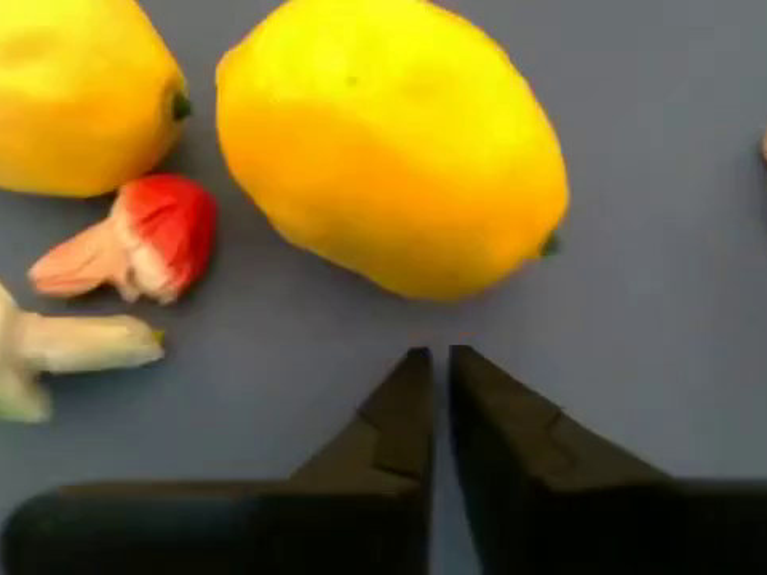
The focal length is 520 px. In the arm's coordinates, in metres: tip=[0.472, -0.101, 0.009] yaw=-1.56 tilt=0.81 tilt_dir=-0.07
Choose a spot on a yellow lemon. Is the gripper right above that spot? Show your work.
Yellow lemon: at (390, 144)
Going straight down, the gripper lands at: (426, 382)
Gap right in the image ≈ -0.014 m
Gap up in the image ≈ 0.019 m
Image right, in the arm's axes = (cos(yaw), sin(yaw)) = (cos(-1.56), sin(-1.56)) = (0.011, -1.000)
Image up, in the arm's axes = (-sin(yaw), cos(yaw)) = (1.000, 0.011)
Move = gap right × image right + gap up × image up = -0.014 × (0.011, -1.000) + 0.019 × (1.000, 0.011) = (0.019, 0.014) m
Target = tip + move = (0.472, -0.101) + (0.019, 0.014) = (0.491, -0.087) m
Distance to move = √(0.019² + 0.014²) = 0.024 m
Lined up (within 0.02 m)? 0.024 ≥ 0.02, so no
